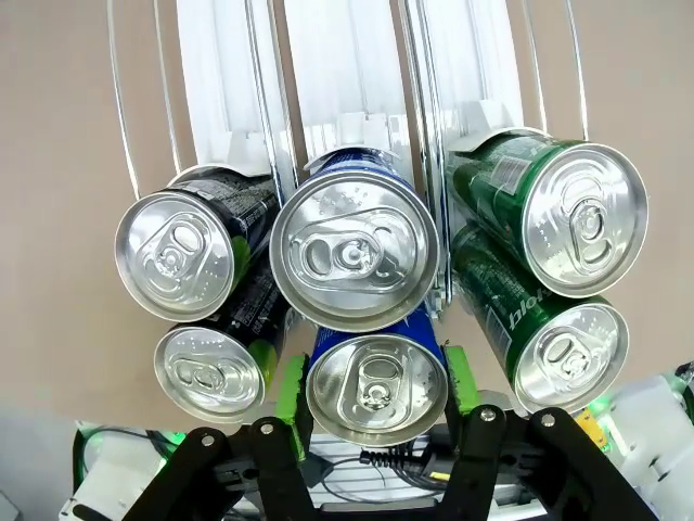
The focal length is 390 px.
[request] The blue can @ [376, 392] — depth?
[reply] I'd say 128 millimeters.
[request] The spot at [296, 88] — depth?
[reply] I'd say 224 millimeters.
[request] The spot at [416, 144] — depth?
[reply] I'd say 234 millimeters.
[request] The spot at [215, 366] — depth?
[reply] I'd say 156 millimeters.
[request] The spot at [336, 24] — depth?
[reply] I'd say 209 millimeters.
